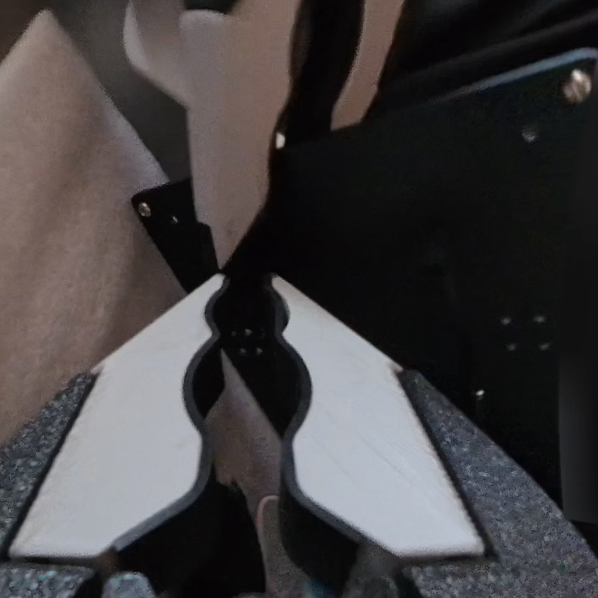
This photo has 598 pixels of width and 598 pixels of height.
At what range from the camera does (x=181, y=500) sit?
0.218ft

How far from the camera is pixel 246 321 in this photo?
0.562 ft

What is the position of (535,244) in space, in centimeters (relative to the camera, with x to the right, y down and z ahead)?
(5.5, -1.2, 12.0)

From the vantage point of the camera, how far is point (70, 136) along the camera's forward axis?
0.137 meters

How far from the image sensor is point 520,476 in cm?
7.6

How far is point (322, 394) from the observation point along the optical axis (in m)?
0.089

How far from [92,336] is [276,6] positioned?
9.4cm

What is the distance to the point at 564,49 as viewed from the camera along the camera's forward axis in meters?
0.287

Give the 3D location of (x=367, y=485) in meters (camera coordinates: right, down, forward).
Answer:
(0.010, 0.028, 0.072)

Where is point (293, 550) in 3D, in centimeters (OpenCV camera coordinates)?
(-0.1, 4.1, 7.5)

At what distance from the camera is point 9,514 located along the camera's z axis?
2.46 inches

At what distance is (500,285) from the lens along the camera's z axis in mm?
130

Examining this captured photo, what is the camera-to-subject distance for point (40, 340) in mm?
114

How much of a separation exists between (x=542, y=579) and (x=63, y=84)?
15.8 centimetres
